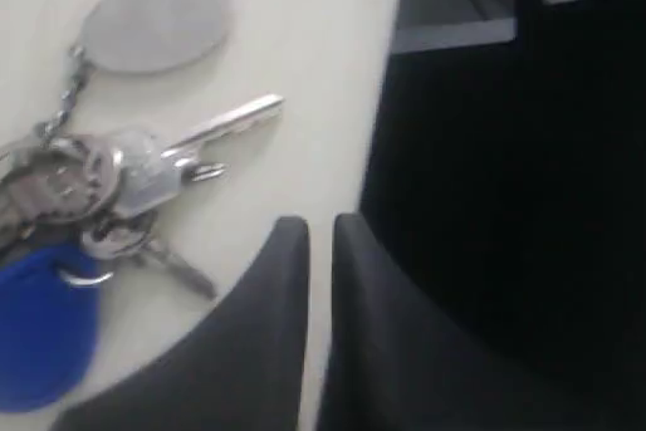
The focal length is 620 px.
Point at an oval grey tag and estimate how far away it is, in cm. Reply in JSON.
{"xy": [156, 23], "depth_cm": 15.5}
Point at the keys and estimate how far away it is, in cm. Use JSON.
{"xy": [72, 185], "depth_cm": 14.2}
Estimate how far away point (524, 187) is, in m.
0.169
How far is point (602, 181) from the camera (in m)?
0.173
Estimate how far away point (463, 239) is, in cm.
16.3
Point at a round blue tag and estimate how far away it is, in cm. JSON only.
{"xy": [21, 328], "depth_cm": 13.6}
